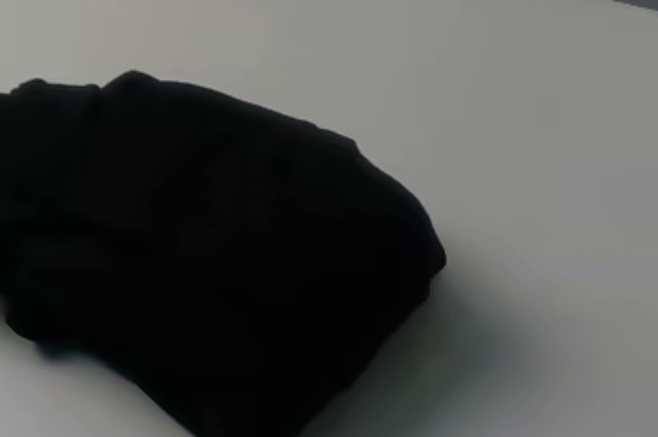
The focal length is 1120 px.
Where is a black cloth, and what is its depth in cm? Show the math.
Pixel: (197, 238)
Edge pixels: (94, 352), (251, 107)
Size in the image = √((251 - 94)² + (352 - 107)²) = 291 px
Actual size ≈ 12.7 cm
Depth = focal length × actual size / size in the image = 1120 × 12.7 / 291 = 48.9 cm
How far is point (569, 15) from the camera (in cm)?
64.8
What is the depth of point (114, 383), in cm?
48.3
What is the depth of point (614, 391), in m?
0.465
